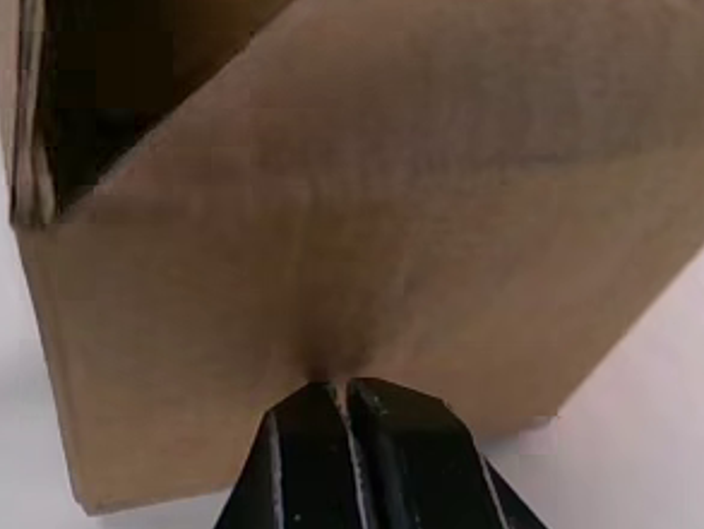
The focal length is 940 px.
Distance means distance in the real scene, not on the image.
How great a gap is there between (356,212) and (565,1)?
20 mm

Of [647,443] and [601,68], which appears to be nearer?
[601,68]

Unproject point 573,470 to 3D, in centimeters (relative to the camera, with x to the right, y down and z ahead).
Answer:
(2.8, 2.6, 11.9)

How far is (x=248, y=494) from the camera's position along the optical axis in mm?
72

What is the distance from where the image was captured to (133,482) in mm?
105

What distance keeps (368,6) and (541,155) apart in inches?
0.67

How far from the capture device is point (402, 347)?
93 millimetres

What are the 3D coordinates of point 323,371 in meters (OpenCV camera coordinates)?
(-0.003, 0.011, 0.092)

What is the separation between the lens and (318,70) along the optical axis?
6.6cm

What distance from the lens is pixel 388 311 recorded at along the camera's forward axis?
3.37 inches

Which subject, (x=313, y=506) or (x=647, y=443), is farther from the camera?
(x=647, y=443)

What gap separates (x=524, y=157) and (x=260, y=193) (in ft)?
0.07

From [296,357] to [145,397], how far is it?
0.01 meters

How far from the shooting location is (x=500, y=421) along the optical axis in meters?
0.12

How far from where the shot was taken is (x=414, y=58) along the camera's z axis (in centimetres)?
6.7

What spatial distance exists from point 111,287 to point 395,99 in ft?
0.08

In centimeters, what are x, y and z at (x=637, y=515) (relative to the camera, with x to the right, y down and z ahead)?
(3.5, 3.1, 11.7)

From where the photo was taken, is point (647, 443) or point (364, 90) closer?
point (364, 90)

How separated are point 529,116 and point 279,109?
0.72 inches

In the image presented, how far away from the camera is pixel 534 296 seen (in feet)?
0.30

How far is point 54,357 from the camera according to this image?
0.08 metres
